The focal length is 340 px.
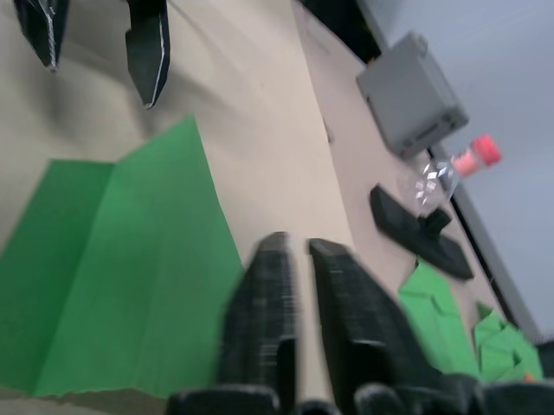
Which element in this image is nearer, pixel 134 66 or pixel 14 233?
pixel 14 233

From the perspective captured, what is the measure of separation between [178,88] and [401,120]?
1.105 feet

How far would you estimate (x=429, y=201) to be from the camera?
1.537ft

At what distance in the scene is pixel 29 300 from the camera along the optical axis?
11.5 cm

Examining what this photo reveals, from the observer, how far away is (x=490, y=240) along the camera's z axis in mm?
571

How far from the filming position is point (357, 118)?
0.470 metres

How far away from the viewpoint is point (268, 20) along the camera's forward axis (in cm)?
41.9

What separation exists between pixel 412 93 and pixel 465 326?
0.303 meters

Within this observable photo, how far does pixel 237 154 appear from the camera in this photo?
0.767 feet

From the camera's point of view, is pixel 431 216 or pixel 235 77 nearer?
pixel 235 77

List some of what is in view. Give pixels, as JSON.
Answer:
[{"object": "green paper", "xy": [131, 260]}]

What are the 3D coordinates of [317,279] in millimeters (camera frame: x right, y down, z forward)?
(10, 18, 82)

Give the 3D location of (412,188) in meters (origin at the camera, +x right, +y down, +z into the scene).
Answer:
(0.173, -0.022, 0.432)

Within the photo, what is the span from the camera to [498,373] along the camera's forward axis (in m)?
0.315

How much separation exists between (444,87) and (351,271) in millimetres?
475

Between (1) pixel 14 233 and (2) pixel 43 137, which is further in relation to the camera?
(2) pixel 43 137

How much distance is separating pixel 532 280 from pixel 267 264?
59.8 centimetres

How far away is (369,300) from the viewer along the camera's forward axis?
0.222 ft
